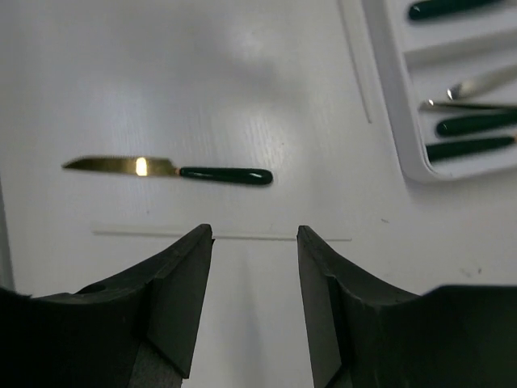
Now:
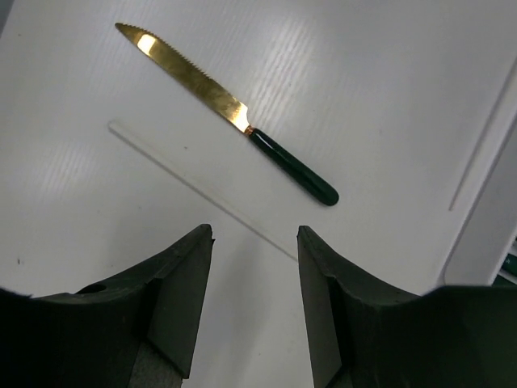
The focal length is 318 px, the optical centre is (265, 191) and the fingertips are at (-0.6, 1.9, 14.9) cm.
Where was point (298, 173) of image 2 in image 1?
[234, 177]
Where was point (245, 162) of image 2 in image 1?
[193, 194]
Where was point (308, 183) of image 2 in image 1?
[242, 178]
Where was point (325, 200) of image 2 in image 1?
[264, 181]
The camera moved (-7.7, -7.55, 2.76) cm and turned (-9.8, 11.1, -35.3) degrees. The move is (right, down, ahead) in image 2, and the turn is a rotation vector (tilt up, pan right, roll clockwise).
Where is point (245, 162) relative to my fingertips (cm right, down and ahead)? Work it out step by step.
Same point in image 1: (193, 194)
Lens distortion: small
Corrected for the turn = (193, 194) rotated by (9.8, -11.1, 35.3) degrees = (156, 75)
Parallax in x = 156 − 245 = -89 px
Pixels from centre = 156 − 265 = -109 px
Depth = (focal length × move right − pixels from centre × move ahead) ÷ parallax = (318 × (-7.7) − (-109) × 2.76) ÷ (-89) = (-2448.6 − (-300.84)) ÷ (-89) = -2147.76 ÷ (-89) = 24.1 cm
Right of the camera = (x − centre x) × depth ÷ focal length = (245 − 265) × 24.1 ÷ 318 = -1.5 cm
Down from the camera = (y − centre y) × depth ÷ focal length = (162 − 191) × 24.1 ÷ 318 = -2.2 cm
Offset = (right, down, depth) − fingertips = (-1.5, -2.2, 24.1) − (-0.6, 1.9, 14.9) = (-0.9, -4.1, 9.2) cm
Between the fingers? no
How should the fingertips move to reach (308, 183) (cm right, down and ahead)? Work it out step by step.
Same point in image 1: (242, 178)
Lens distortion: small
Corrected for the turn = (242, 178) rotated by (9.8, -11.1, 35.3) degrees = (210, 94)
Parallax in x = 210 − 308 = -98 px
Pixels from centre = 210 − 265 = -55 px
Depth = (focal length × move right − pixels from centre × move ahead) ÷ parallax = (318 × (-7.7) − (-55) × 2.76) ÷ (-98) = (-2448.6 − (-151.8)) ÷ (-98) = -2296.8 ÷ (-98) = 23.4 cm
Right of the camera = (x − centre x) × depth ÷ focal length = (308 − 265) × 23.4 ÷ 318 = 3.2 cm
Down from the camera = (y − centre y) × depth ÷ focal length = (183 − 191) × 23.4 ÷ 318 = -0.6 cm
Offset = (right, down, depth) − fingertips = (3.2, -0.6, 23.4) − (-0.6, 1.9, 14.9) = (3.8, -2.5, 8.5) cm
Between the fingers? no
